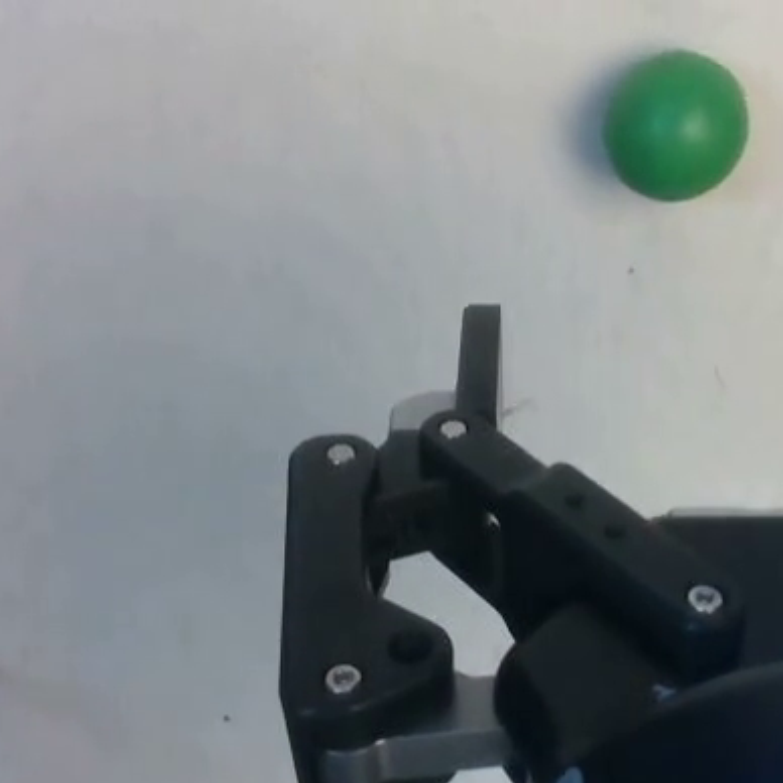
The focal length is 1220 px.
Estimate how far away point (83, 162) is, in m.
0.408
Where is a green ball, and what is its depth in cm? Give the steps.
Position in the image: (677, 124)
Endpoints: (675, 49), (675, 200)
Span in the image = 200 - 49 = 151 px
True span ≈ 4.3 cm
Depth = focal length * true span / span in the image = 1220 * 4.3 / 151 = 34.7 cm
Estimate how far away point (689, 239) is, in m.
0.424
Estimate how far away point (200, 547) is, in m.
0.506
